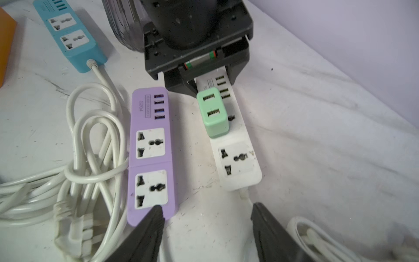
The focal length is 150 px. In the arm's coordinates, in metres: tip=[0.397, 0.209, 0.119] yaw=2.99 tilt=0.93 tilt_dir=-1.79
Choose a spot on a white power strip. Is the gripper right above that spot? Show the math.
White power strip: at (235, 163)
Spot straight below the gripper: (200, 210)
Gap right in the picture: about 0.039 m
Gap up in the picture: about 0.047 m
Picture right, in the arm's axes = (cos(yaw), sin(yaw)) = (cos(2.99), sin(2.99)) = (-0.989, 0.151)
Picture up, in the arm's axes = (-sin(yaw), cos(yaw)) = (-0.151, -0.989)
Move = gap right * picture right + gap up * picture up = 0.039 * (-0.989, 0.151) + 0.047 * (-0.151, -0.989) = (-0.046, -0.041) m
Target = tip + move = (0.397, 0.209) + (-0.046, -0.041) = (0.351, 0.168) m
Length of the move = sqrt((-0.046)^2 + (-0.041)^2) = 0.062 m
Lined up (within 0.02 m)? 0.062 >= 0.02, so no
